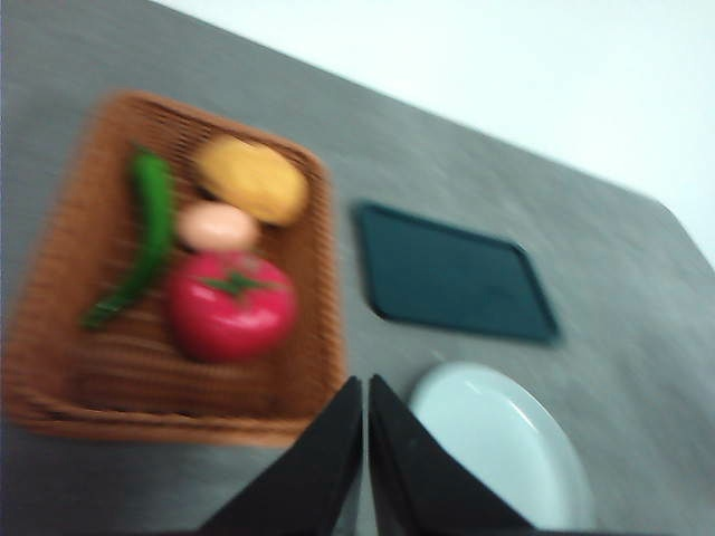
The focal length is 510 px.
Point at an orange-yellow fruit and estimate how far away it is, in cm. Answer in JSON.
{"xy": [251, 180], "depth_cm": 42.6}
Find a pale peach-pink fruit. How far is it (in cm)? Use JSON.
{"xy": [217, 226], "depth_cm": 40.1}
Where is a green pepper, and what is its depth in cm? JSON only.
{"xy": [145, 239], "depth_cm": 37.7}
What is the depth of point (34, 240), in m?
0.366
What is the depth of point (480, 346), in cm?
53.8
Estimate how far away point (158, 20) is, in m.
0.619
